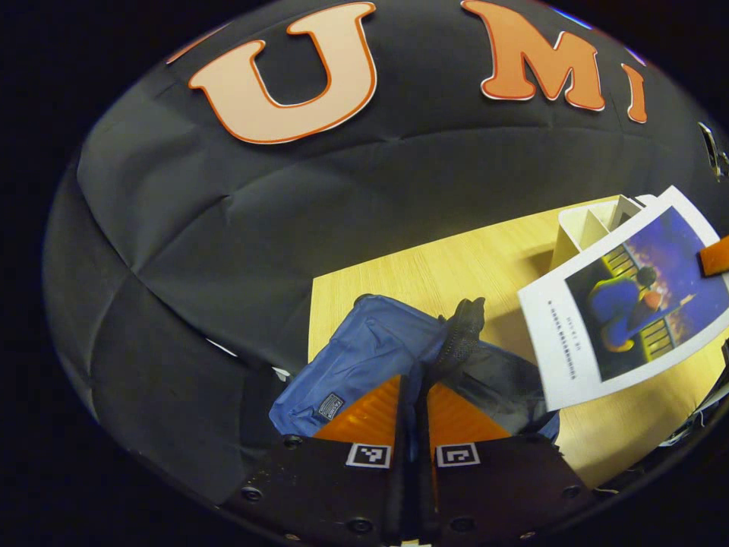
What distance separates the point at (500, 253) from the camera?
524 mm
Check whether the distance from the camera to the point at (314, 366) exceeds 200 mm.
Yes
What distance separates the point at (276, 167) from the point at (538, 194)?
629 mm
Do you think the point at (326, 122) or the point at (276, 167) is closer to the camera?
The point at (326, 122)
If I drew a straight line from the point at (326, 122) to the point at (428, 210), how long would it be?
318 mm
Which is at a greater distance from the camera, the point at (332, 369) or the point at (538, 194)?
The point at (538, 194)
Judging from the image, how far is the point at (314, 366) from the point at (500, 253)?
497 mm
